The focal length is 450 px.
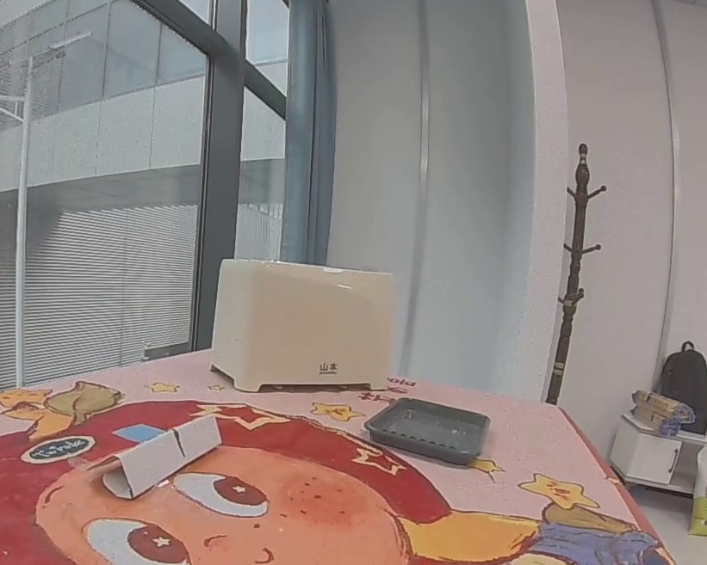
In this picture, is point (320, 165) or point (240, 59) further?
point (320, 165)

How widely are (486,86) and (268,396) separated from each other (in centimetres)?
273.0

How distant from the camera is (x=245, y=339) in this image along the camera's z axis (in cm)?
52.7

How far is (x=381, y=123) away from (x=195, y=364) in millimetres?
2564

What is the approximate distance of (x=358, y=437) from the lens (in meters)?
0.42

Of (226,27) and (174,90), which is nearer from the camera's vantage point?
(174,90)

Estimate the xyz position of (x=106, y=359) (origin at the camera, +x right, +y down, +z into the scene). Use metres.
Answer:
(-0.880, 0.265, 1.444)

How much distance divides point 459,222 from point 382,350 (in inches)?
90.09

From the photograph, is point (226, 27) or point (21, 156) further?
point (226, 27)

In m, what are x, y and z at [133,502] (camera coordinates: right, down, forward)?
(-0.119, 0.127, 0.216)

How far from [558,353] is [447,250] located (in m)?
0.85

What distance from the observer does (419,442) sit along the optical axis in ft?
1.30

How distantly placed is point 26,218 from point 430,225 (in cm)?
225.0

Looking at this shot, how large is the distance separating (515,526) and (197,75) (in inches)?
84.65

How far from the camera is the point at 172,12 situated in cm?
164.2

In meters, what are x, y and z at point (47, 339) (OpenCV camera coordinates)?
(-0.933, 0.155, 1.168)

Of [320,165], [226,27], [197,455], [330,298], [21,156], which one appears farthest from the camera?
[320,165]

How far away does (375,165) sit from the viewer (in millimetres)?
2927

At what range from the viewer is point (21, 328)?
1062 millimetres

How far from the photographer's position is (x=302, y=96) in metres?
2.61

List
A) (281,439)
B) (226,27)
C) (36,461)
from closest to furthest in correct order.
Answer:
1. (36,461)
2. (281,439)
3. (226,27)

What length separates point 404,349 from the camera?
9.463 ft

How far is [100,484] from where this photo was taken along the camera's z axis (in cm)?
22.6
